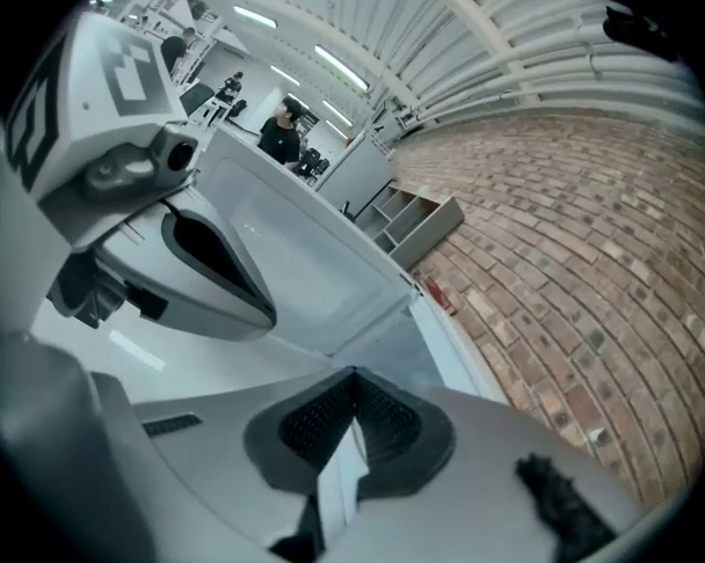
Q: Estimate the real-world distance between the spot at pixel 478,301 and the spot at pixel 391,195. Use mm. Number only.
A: 1172
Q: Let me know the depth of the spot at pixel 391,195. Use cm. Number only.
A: 135.1
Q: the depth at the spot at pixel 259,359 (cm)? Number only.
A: 26.5
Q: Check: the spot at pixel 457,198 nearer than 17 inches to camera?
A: no
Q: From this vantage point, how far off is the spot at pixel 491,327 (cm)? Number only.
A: 41.7
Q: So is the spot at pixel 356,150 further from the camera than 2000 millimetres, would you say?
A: no
